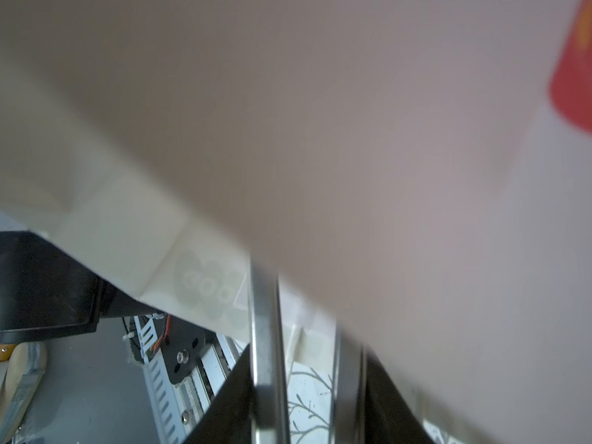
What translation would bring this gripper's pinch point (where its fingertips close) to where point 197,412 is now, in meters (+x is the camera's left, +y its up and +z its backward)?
(0.096, -0.118, -0.146)

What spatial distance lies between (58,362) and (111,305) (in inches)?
14.21

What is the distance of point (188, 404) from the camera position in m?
0.252

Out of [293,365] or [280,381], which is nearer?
[280,381]

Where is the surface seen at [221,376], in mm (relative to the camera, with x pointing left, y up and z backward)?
(68, -134, -237)

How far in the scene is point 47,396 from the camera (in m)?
0.458

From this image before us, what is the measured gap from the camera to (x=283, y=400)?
7.1 cm

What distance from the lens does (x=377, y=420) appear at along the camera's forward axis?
6.4 centimetres

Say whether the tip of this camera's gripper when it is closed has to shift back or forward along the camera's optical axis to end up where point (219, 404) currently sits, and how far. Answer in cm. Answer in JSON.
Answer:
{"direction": "back", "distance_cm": 2.9}

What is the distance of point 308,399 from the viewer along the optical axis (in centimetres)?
18.4

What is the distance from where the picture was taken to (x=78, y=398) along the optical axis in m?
0.393

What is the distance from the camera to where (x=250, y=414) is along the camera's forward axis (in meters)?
0.073

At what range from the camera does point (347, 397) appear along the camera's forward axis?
6.9cm

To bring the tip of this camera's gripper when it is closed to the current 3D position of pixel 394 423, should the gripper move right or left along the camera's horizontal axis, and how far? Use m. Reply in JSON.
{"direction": "right", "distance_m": 0.019}

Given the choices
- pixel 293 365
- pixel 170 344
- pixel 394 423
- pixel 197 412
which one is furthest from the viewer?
pixel 170 344

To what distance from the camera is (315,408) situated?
18.0 cm

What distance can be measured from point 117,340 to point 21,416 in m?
0.332

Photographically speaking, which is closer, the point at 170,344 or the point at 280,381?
the point at 280,381

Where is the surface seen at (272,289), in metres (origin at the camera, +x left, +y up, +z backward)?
(0.007, -0.021, -0.082)

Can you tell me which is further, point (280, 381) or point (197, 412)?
point (197, 412)

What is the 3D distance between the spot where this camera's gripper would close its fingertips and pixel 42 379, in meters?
0.644

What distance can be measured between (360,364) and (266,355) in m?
0.029

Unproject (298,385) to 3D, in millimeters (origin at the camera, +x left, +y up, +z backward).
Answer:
(-2, -116, -191)

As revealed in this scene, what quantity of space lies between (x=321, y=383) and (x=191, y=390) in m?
0.149

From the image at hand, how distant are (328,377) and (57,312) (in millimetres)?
210

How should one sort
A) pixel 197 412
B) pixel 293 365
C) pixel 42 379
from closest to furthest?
1. pixel 293 365
2. pixel 197 412
3. pixel 42 379
